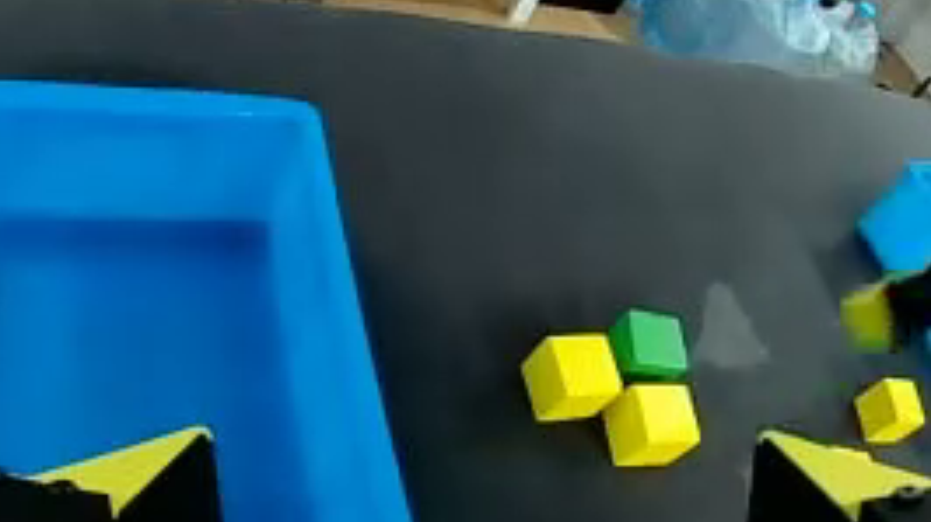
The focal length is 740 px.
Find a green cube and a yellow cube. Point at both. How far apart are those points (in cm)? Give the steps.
Green cube: pixel (645, 341), depth ≈ 34.2 cm
Yellow cube: pixel (568, 369), depth ≈ 31.4 cm
Gap across the image ≈ 4.1 cm
Depth gap = 34.2 - 31.4 = 2.8 cm
Total distance = sqrt(gap across the image^2 + depth gap^2) = sqrt(4.1^2 + 2.8^2) = 5.0 cm
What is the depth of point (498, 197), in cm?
40.8
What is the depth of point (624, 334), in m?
0.347
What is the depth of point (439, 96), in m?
0.443
